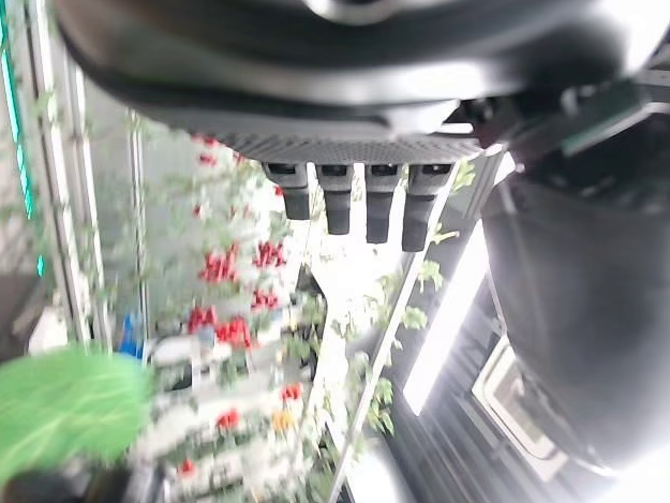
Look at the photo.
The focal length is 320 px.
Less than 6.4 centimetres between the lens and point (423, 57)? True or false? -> True
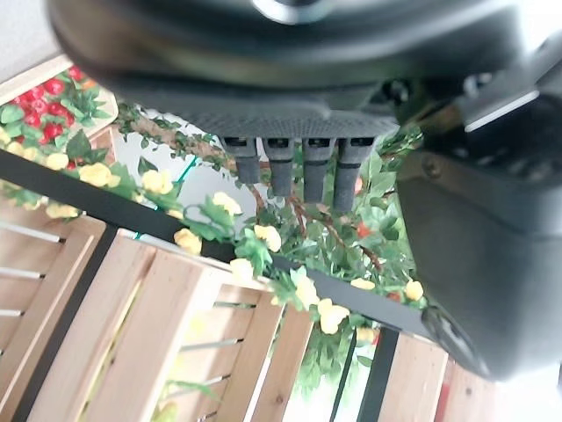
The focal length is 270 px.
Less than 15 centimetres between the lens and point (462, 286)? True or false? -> True
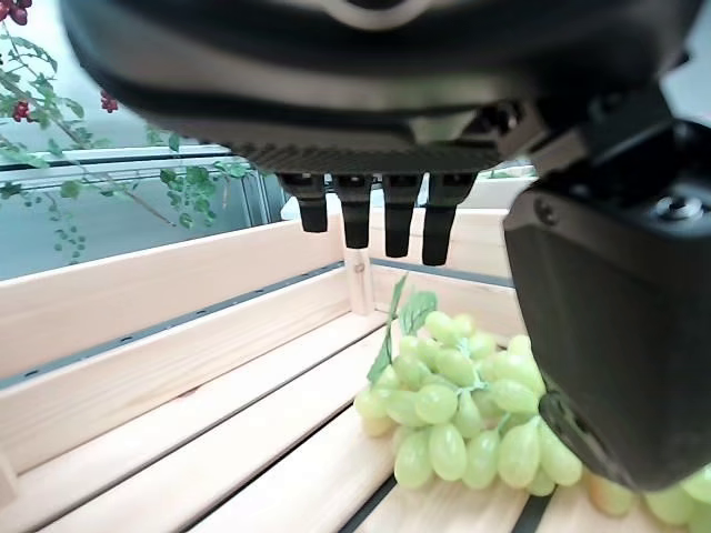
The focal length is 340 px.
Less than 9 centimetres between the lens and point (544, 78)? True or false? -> True
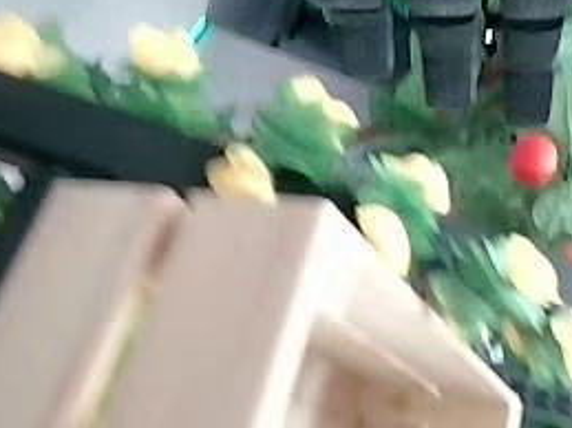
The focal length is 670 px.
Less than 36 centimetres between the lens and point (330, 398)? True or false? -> False
